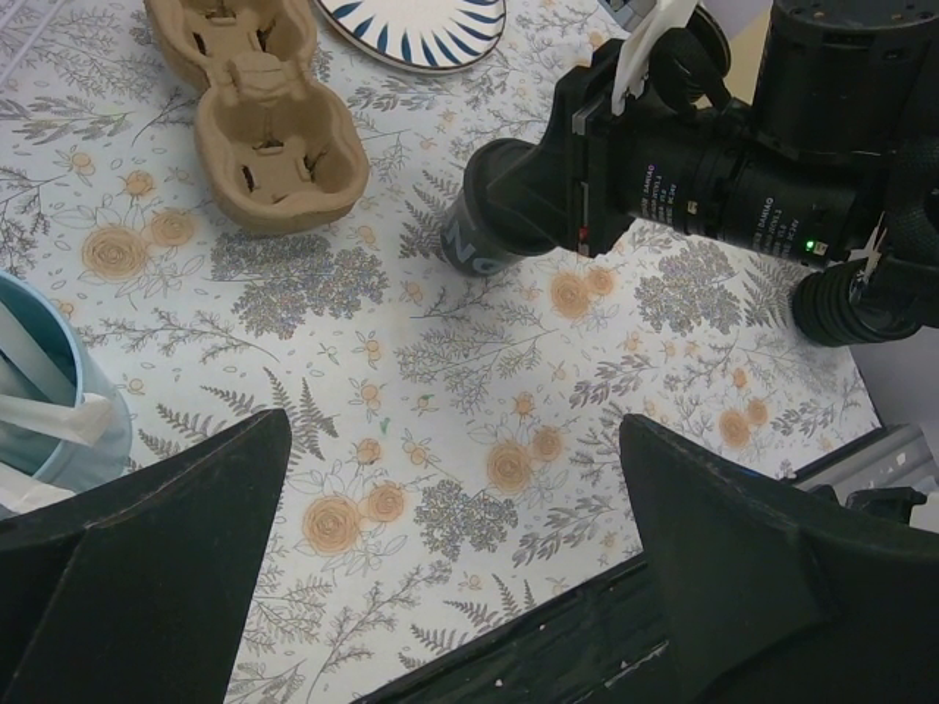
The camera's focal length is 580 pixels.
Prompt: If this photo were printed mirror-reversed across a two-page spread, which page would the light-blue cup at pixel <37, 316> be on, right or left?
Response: right

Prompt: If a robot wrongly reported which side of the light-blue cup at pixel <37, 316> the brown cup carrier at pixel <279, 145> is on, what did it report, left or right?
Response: left

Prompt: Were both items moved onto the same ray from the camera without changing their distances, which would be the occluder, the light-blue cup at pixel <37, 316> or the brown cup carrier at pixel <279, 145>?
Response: the light-blue cup

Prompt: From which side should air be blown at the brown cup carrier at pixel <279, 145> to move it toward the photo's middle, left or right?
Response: left

